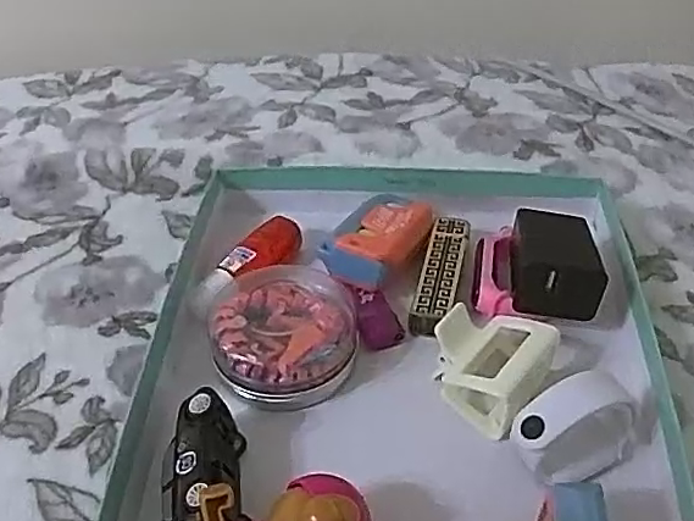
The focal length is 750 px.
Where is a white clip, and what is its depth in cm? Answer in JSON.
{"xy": [493, 364], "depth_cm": 33.0}
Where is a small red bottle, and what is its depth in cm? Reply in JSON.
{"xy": [261, 244], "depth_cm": 39.1}
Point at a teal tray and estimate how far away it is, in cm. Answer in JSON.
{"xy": [133, 467], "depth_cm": 31.2}
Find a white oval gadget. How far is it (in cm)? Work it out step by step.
Location: (578, 431)
Opposite edges: (528, 466), (627, 393)
Size in the image = sqrt((627 - 528)^2 + (466 - 393)^2) = 123 px
Real size: about 4.9 cm
Distance = focal length * real size / size in the image = 750 * 4.9 / 123 = 29.9 cm
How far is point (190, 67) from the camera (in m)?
0.587
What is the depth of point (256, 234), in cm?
39.7
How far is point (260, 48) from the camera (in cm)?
61.2
